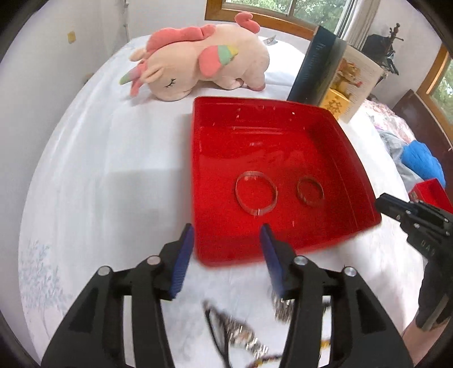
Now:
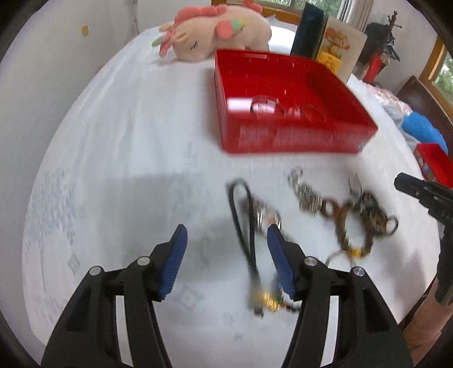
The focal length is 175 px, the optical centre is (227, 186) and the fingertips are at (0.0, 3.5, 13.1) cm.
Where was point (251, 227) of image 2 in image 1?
[226, 336]
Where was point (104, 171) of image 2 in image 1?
[82, 259]
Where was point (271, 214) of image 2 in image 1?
[245, 331]
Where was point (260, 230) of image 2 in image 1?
[234, 343]
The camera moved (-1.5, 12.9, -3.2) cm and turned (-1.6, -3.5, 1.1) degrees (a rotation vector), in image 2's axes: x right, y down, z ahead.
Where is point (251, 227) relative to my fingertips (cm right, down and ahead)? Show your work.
Match in image 1: (226, 336)
Lens distortion: too large to triangulate
Estimated depth ≈ 17.5 cm
Right of the camera = (x - centre x) · depth / focal length = (251 - 227) · 17.5 / 175 = 2.4 cm
Down from the camera = (y - centre y) · depth / focal length = (227 - 186) · 17.5 / 175 = 4.1 cm
Offset = (right, down, depth) - fingertips = (2.4, 4.1, 17.5) - (0.0, 3.5, 13.1) = (2.4, 0.6, 4.4) cm
If I closed now, would that point be between the fingertips? no
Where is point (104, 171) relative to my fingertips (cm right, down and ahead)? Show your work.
Match in image 1: (82, 259)
Lens distortion: too large to triangulate
Estimated depth ≈ 20.6 cm
Right of the camera ≈ -17.6 cm
Down from the camera ≈ -2.1 cm
Offset = (right, down, depth) - fingertips = (-17.6, -2.1, 20.6) - (0.0, 3.5, 13.1) = (-17.6, -5.6, 7.5) cm
If I closed now, would that point be between the fingertips? no
